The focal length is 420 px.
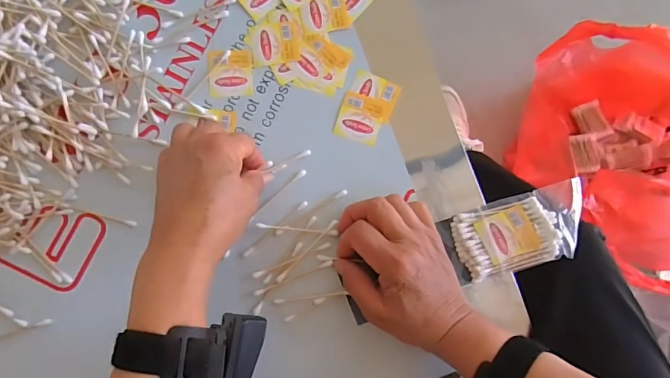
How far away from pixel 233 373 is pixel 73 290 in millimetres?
176

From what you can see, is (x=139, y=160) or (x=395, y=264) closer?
(x=395, y=264)

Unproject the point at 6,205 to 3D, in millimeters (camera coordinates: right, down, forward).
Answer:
(-279, 14, 360)

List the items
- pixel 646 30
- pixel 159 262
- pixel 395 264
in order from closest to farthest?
pixel 159 262 → pixel 395 264 → pixel 646 30

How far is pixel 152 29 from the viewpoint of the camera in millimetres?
392

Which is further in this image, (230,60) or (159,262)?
(230,60)

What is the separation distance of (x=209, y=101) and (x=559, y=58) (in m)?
0.64

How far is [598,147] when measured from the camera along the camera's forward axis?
78.6 centimetres

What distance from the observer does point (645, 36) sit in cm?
64.9

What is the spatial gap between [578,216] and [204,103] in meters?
0.34

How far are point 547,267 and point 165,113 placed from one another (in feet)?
1.20

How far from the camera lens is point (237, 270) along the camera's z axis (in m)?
0.36

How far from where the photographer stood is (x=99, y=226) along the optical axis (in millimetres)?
371

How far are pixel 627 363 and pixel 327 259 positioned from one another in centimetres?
25.6

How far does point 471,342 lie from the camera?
0.31 m

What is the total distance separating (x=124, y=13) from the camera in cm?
38.3

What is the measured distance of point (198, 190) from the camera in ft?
0.93

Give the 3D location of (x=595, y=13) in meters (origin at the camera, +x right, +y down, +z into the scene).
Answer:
(0.564, -0.379, 0.918)

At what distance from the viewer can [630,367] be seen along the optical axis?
0.34 metres

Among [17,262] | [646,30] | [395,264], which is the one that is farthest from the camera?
[646,30]

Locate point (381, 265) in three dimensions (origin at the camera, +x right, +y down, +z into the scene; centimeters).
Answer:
(3.6, 5.8, 32.3)

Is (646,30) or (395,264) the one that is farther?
(646,30)

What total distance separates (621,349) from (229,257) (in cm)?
33.2
